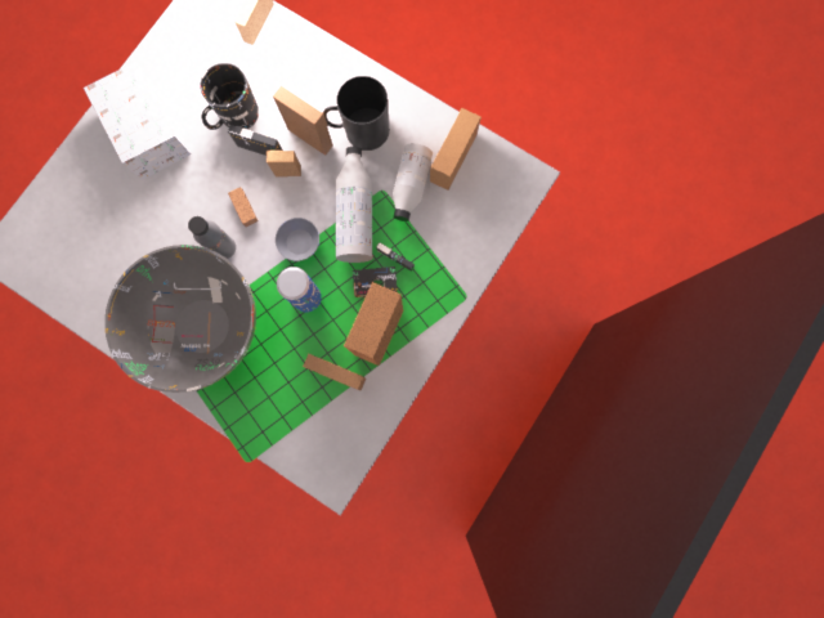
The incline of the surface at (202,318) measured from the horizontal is 0 degrees.
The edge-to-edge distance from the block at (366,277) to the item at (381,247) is 11 mm.
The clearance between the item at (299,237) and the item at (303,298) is 38 mm.
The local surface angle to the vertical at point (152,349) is 43 degrees.
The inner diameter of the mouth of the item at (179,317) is 235 mm.
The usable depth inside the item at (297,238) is 21 mm.
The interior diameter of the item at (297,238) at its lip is 78 mm.
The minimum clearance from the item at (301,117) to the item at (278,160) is 42 mm.
